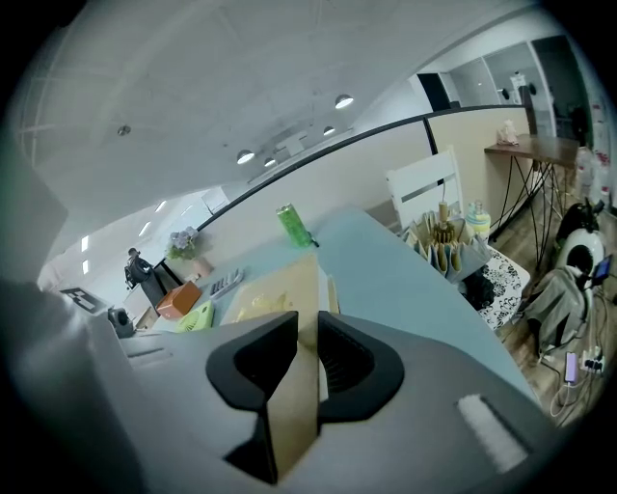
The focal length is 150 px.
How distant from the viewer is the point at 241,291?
188 millimetres

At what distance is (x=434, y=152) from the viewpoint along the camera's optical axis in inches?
20.87

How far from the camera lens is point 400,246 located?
0.275 m

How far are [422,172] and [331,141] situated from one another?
6.906 metres

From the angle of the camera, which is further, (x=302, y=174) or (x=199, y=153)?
(x=199, y=153)

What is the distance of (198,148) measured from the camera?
123.53 inches

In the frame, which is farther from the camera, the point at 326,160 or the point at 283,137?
the point at 283,137

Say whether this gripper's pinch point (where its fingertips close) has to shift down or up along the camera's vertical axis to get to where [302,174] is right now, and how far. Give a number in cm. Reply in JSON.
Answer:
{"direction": "up", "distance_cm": 33.9}

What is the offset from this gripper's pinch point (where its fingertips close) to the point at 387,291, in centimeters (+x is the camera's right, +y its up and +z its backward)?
(13.0, -2.9, -10.3)

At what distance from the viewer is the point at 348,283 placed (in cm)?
26.4

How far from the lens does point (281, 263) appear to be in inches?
17.78

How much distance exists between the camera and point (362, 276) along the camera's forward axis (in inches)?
10.27

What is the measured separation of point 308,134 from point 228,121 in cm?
342.3

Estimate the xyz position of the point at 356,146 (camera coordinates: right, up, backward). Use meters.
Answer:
(0.198, 0.404, -0.543)

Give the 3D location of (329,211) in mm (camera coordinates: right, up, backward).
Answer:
(90, 134, -665)

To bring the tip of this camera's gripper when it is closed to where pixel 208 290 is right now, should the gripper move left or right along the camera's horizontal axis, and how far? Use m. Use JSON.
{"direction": "left", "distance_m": 0.437}

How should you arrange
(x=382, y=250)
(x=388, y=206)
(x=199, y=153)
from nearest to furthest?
(x=382, y=250)
(x=388, y=206)
(x=199, y=153)

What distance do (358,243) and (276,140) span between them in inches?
263.20

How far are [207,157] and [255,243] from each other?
5.016 m

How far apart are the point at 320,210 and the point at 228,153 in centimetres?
576.3

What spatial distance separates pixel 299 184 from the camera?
0.611 m

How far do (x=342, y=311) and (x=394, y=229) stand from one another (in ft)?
2.011

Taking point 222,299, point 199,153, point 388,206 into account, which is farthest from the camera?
point 199,153

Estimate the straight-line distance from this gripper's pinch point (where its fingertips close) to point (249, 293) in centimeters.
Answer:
10.0

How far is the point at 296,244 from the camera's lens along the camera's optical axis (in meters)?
0.462

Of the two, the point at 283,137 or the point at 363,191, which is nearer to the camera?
the point at 363,191

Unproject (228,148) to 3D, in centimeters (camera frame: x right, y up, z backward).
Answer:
(-282.3, 318.8, -412.0)
